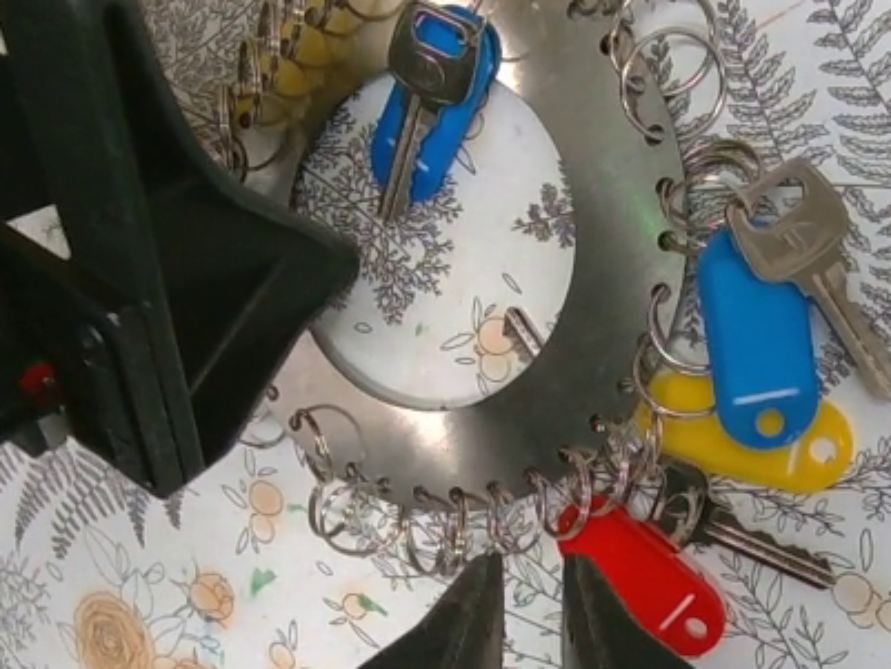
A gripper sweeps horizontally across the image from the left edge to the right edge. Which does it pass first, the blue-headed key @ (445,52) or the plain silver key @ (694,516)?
the blue-headed key

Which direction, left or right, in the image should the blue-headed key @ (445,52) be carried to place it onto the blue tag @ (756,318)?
right

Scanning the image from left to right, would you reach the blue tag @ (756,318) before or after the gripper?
after

